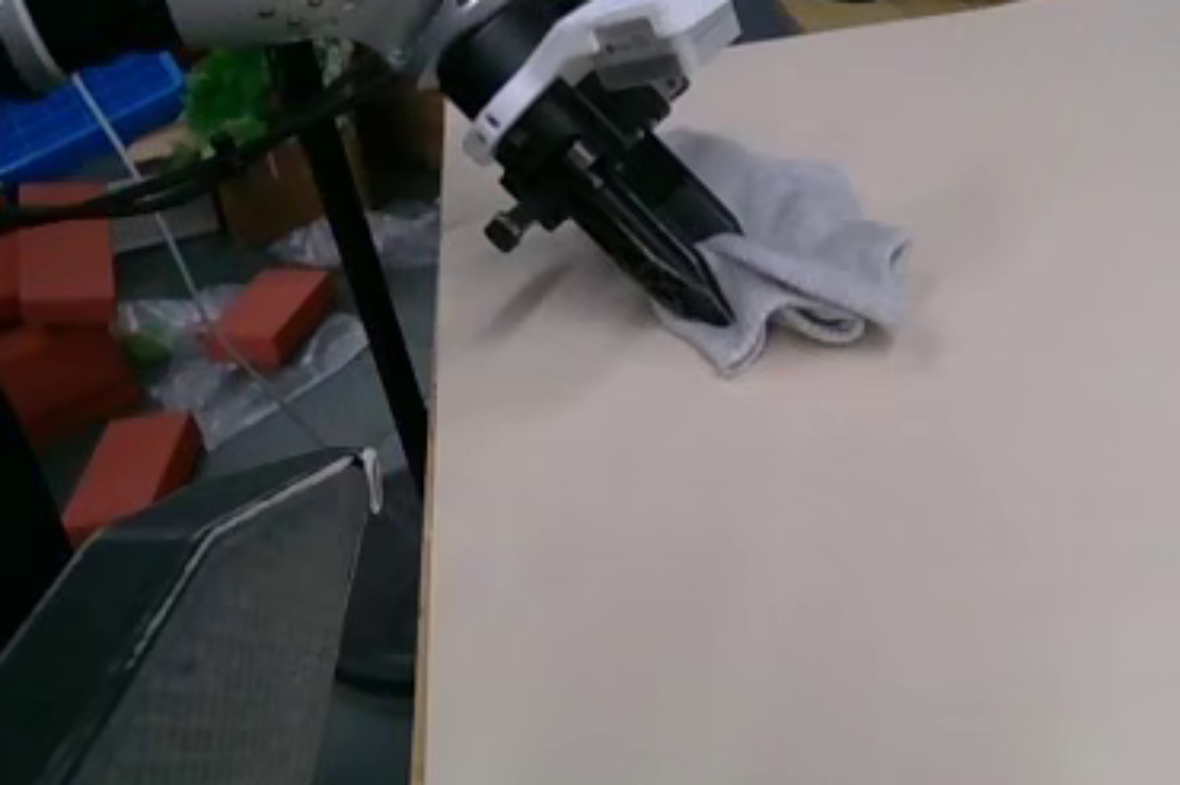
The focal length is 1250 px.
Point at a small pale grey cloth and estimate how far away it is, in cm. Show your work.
Location: (814, 269)
Endpoints: (703, 253), (900, 264)
Apparent span = √((900 − 703)² + (264 − 253)²) = 197 px
Actual span ≈ 7.3 cm
Depth = focal length × actual span ÷ apparent span = 1250 × 7.3 ÷ 197 = 46.3 cm
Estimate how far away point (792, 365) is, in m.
0.430
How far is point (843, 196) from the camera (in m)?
0.509
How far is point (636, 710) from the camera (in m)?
0.313
